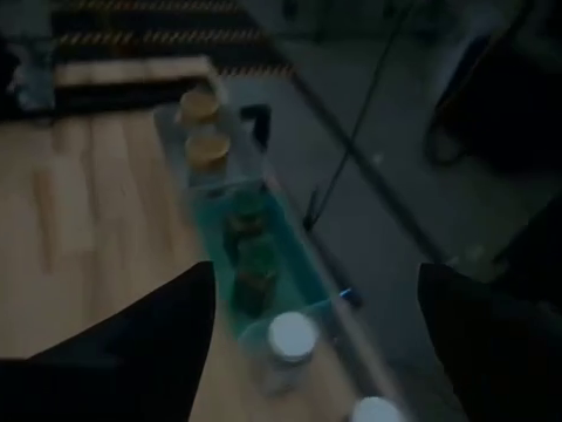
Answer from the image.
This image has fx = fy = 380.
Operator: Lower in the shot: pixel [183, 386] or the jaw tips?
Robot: Pixel [183, 386].
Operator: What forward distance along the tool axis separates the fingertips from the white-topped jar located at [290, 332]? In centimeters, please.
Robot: 20.2 cm.
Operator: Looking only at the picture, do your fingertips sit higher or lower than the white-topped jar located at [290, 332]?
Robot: Higher.
